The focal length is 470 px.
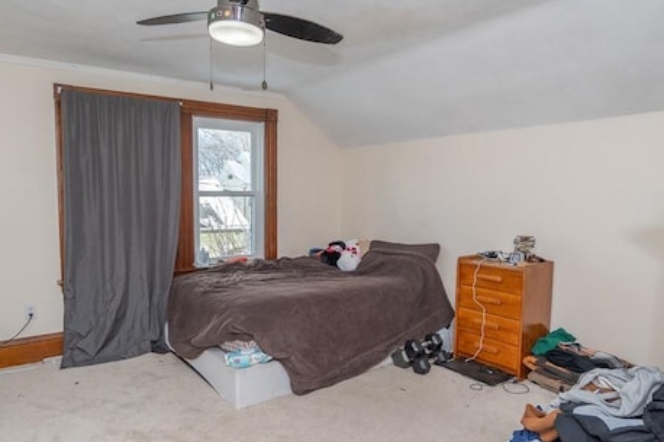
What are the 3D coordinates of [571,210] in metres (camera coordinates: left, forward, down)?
(-1.65, 3.40, -0.07)

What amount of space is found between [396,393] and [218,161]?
2601mm

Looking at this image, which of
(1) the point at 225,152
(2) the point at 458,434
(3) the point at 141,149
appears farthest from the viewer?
(1) the point at 225,152

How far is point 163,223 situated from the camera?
12.5 feet

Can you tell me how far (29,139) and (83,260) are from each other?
989 millimetres

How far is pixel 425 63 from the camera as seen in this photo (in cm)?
339

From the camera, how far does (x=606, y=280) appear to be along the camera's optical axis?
3241 mm

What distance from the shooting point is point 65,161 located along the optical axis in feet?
11.0

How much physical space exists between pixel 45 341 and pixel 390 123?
135 inches

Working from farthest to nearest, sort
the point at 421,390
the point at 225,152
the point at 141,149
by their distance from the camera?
the point at 225,152 → the point at 141,149 → the point at 421,390

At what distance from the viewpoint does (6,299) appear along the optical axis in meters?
3.30

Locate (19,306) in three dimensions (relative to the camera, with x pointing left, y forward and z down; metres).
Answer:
(2.38, 3.36, 0.65)

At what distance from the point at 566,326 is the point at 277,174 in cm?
280

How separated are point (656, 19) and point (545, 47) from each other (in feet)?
1.75

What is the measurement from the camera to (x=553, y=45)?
283 centimetres

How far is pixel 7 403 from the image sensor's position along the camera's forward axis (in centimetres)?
271

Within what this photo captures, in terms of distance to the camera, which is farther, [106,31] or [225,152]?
[225,152]

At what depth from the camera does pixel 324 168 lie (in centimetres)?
511

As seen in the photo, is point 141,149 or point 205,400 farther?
point 141,149

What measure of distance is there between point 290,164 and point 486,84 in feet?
6.92

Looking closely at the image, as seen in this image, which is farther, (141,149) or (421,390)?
(141,149)

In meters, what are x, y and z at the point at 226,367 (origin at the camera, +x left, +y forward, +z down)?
(0.65, 2.82, 0.90)

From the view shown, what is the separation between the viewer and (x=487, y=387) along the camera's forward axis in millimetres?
3157
